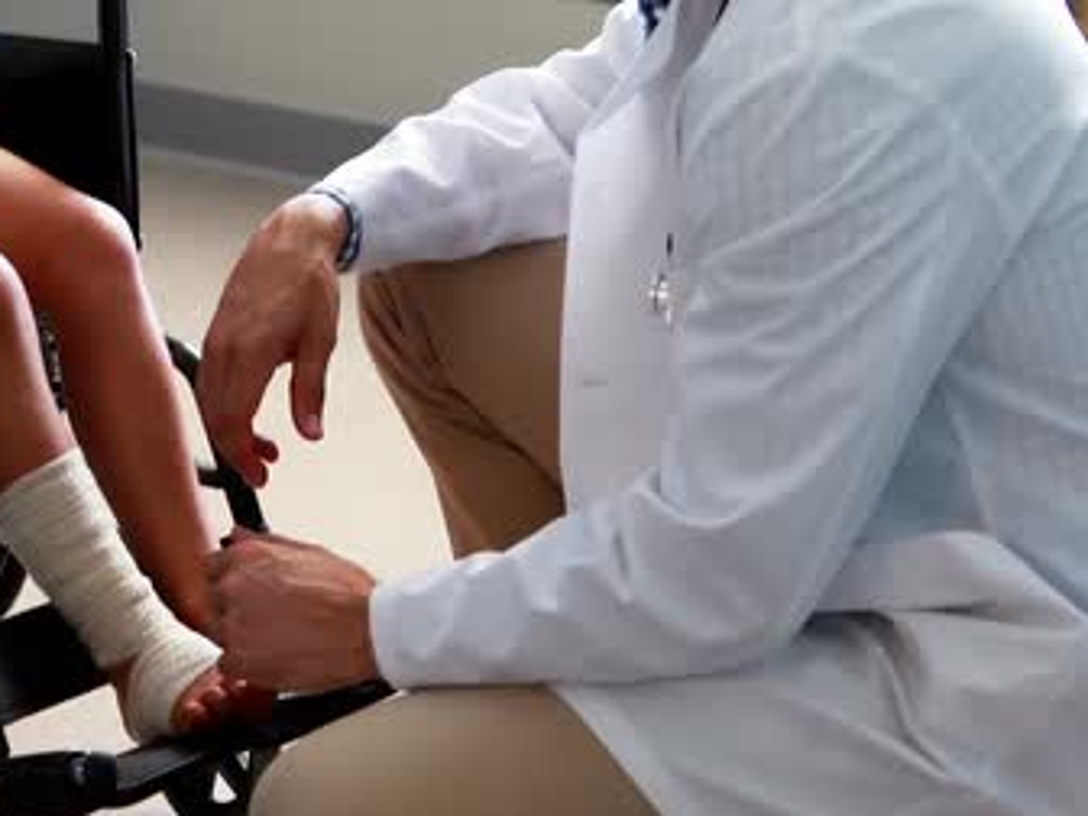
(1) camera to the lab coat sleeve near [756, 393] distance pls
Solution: 2.77 m
